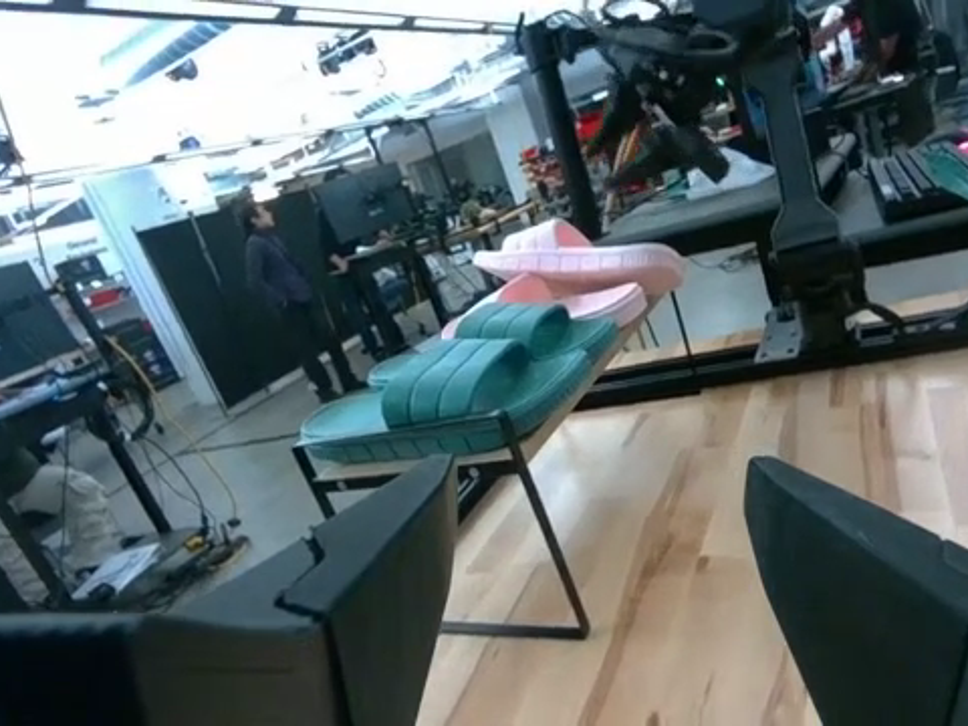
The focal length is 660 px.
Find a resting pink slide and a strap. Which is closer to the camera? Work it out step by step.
Resting pink slide: pixel (549, 251), depth ~ 70.1 cm
Strap: pixel (454, 380), depth ~ 46.2 cm
Comparison: 46.2 < 70.1
Answer: strap
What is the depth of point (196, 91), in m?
4.557
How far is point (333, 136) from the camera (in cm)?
492.1
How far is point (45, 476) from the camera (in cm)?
293.4
